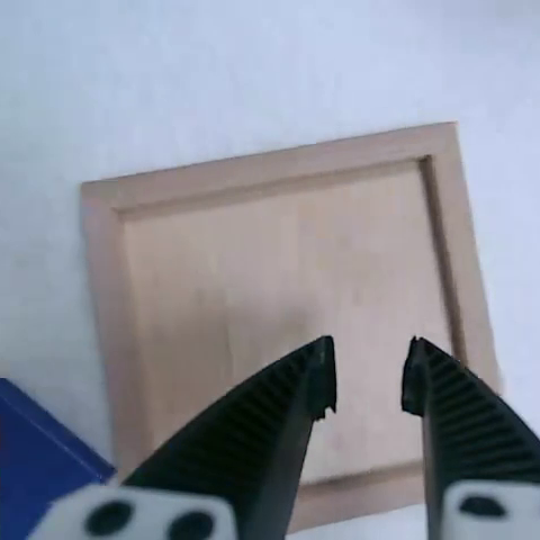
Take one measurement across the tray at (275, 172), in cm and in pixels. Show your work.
True size ≈ 14.0 cm
Opposite edges: (105, 372), (486, 307)
Size in pixels = √((486 - 105)² + (372 - 307)²) = 387 px
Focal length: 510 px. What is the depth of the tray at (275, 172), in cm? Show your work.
Distance from the camera = focal length · true size / size in pixels = 510 · 14.0 / 387 = 18.4 cm
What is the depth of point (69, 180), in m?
0.187
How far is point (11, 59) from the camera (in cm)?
18.6
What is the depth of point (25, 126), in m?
0.186
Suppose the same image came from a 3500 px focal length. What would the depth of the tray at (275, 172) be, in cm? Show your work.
Distance from the camera = focal length · true size / size in pixels = 3500 · 14.0 / 387 = 126.6 cm
